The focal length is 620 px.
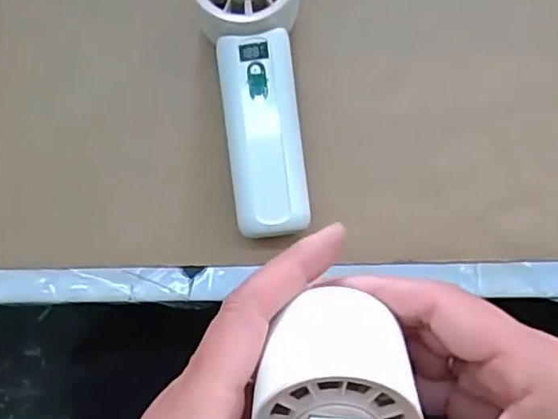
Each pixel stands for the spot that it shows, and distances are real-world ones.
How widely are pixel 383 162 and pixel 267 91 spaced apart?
77 mm

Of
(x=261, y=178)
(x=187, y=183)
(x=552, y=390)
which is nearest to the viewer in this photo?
(x=552, y=390)

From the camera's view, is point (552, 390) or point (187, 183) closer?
point (552, 390)

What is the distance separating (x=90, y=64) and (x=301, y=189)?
0.481ft

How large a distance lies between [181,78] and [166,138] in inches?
1.39

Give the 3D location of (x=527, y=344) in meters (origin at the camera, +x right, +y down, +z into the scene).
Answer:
(0.083, 0.046, 0.207)

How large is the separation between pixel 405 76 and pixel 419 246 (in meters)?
0.094

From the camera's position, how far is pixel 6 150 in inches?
13.73

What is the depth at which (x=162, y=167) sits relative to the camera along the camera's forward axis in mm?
351

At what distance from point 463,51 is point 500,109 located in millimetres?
38

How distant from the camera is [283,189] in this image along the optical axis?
1.024 feet

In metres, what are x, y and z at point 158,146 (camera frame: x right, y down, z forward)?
(-0.068, -0.035, 0.352)

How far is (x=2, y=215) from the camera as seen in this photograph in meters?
0.344

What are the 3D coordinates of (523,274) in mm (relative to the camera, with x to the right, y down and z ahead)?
(129, 35, 335)

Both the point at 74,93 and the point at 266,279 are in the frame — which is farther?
the point at 74,93

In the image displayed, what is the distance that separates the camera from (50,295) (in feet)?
1.104

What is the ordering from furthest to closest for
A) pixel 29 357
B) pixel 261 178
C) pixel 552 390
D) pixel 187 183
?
pixel 29 357
pixel 187 183
pixel 261 178
pixel 552 390

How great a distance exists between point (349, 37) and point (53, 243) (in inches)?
7.97

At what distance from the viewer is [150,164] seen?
0.351 meters

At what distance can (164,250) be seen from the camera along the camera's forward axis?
34.2 cm

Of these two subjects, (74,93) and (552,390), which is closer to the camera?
(552,390)

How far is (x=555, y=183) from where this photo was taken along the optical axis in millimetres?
340

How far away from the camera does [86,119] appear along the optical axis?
355 millimetres
